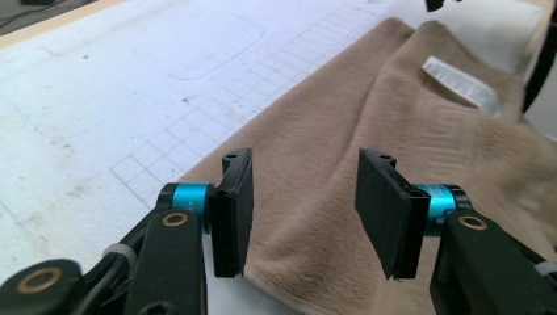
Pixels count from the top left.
The depth of the spot at pixel (355,301) is 0.181m.
From the look of it, the spot at pixel (160,259) is 0.057m from the camera.
The depth of the spot at pixel (308,122) is 0.276m.
From the lens, the spot at pixel (76,95) is about 0.298m away.
